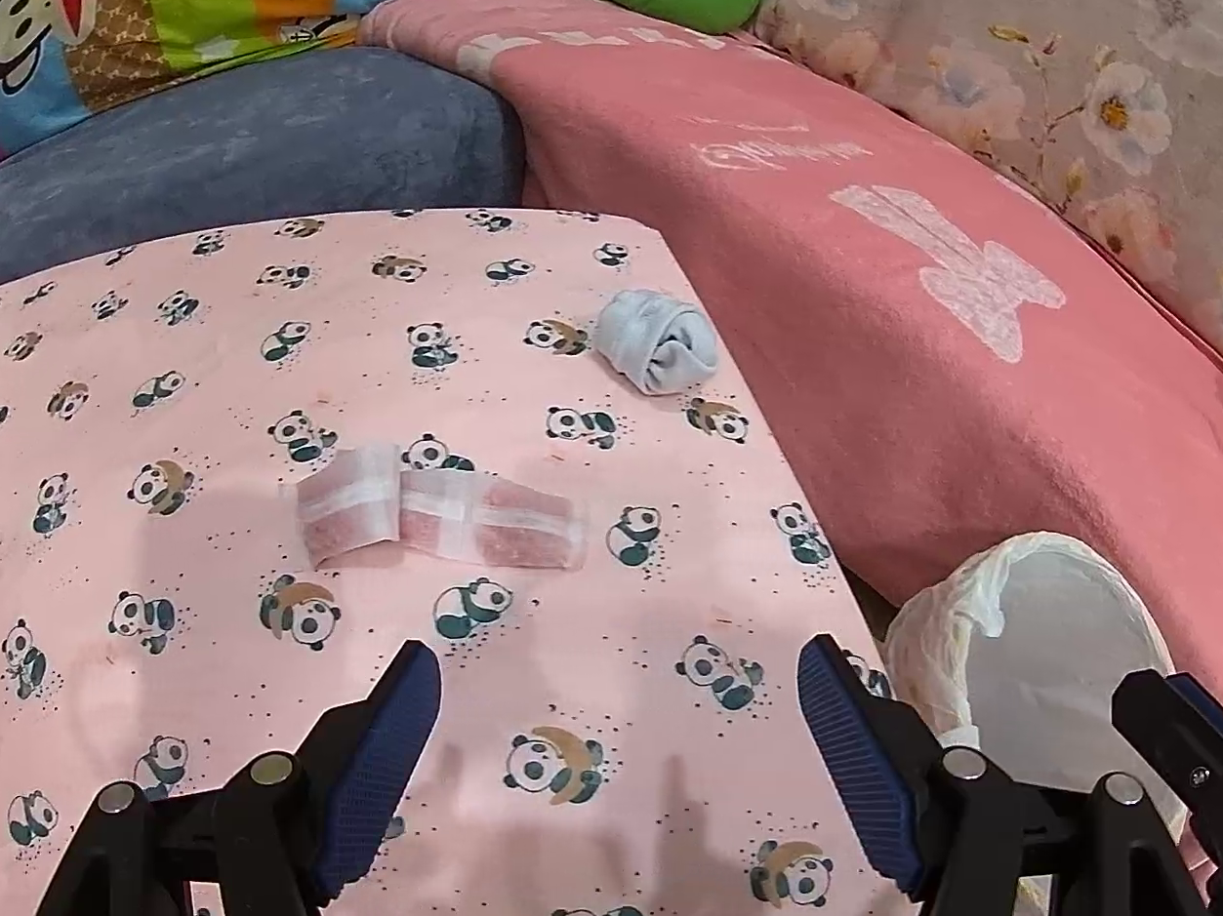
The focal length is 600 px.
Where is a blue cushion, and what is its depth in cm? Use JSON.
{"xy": [218, 152], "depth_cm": 43.0}
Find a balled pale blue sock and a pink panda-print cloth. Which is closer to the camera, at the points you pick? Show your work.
Balled pale blue sock: at (657, 347), depth ≈ 29.6 cm
Pink panda-print cloth: at (120, 533), depth ≈ 20.1 cm
Depths: 20.1 < 29.6
Closer: pink panda-print cloth
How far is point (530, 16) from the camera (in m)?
0.674
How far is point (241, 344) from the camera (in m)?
0.278
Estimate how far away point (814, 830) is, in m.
0.200
